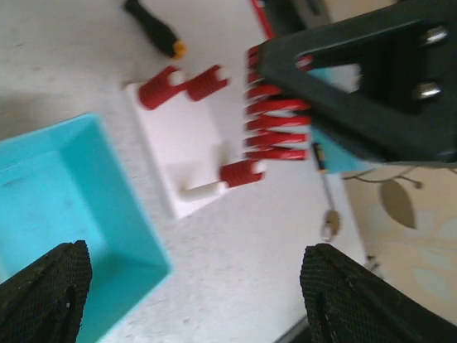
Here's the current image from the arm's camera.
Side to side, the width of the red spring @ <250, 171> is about 3cm.
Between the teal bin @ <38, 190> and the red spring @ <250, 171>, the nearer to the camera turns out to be the teal bin.
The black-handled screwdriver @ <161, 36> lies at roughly 41cm from the camera.
